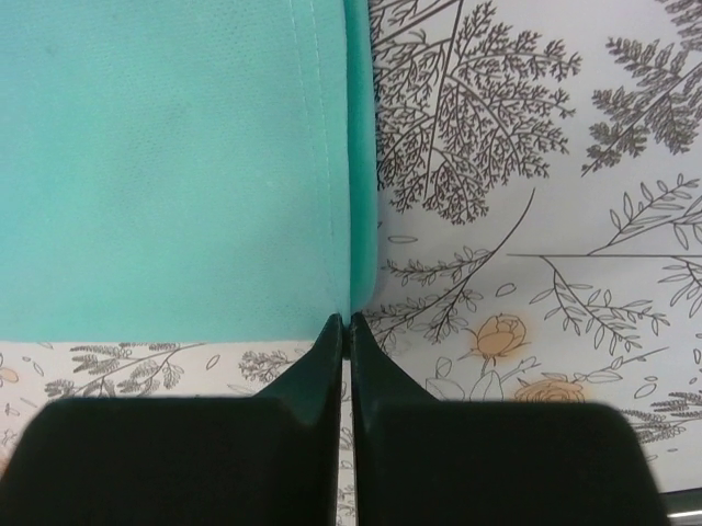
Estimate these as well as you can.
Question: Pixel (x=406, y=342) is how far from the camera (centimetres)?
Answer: 16.0 centimetres

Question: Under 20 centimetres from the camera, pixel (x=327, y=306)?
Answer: Yes

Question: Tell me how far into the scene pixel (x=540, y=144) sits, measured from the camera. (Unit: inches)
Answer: 4.6 inches

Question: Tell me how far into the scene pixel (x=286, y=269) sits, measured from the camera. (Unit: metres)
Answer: 0.146 metres

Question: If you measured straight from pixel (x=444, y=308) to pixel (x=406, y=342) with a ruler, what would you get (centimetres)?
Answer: 2.1 centimetres

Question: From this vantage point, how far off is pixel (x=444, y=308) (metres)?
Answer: 0.150 metres

